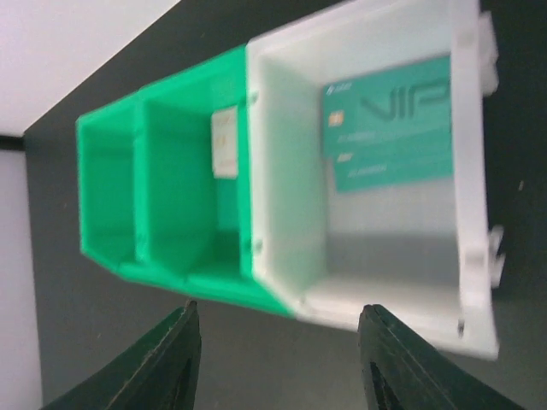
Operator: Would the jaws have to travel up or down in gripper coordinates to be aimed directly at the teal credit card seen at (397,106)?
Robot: It's up.
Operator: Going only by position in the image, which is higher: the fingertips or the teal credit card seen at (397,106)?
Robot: The teal credit card seen at (397,106) is higher in the image.
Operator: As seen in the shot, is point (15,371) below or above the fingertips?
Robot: In the shot, point (15,371) is below the fingertips.
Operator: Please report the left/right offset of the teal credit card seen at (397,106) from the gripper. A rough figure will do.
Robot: That's 8 cm to the right.
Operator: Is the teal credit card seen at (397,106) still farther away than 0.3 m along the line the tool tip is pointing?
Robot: No.
